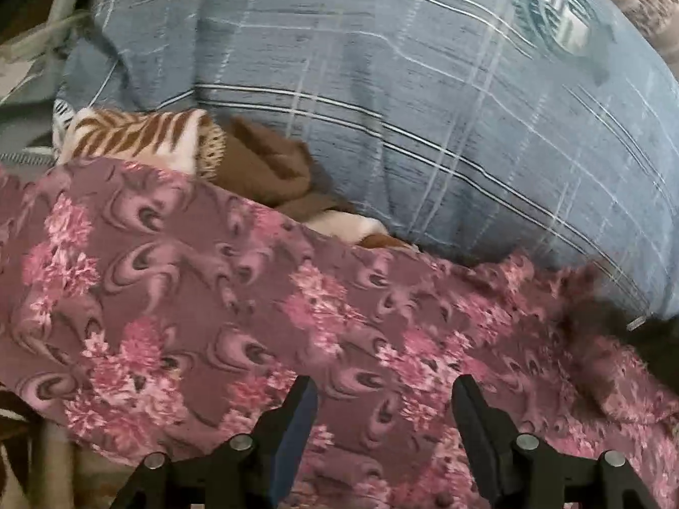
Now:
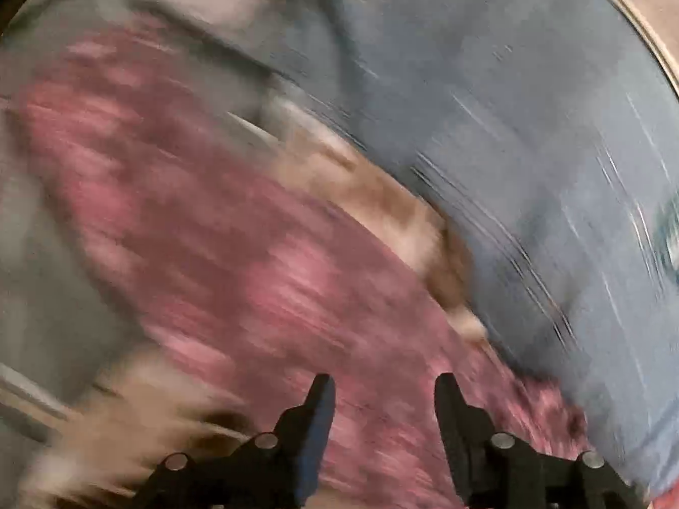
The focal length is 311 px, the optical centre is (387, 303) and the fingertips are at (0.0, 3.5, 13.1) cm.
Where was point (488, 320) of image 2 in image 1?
[370, 209]
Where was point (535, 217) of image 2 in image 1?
[351, 70]
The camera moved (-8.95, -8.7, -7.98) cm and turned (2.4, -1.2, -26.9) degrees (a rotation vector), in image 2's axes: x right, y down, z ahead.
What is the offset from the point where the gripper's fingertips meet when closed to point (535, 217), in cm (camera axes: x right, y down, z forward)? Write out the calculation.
Same point in image 1: (351, 70)
Lens distortion: too large to triangulate
Estimated depth ≈ 29.2 cm
Right of the camera ≈ 15.6 cm
Down from the camera ≈ -9.1 cm
Offset = (right, down, depth) - fingertips = (15.6, -9.1, 29.2) - (0.0, 3.5, 13.1) = (15.6, -12.6, 16.1) cm
Between the fingers? no
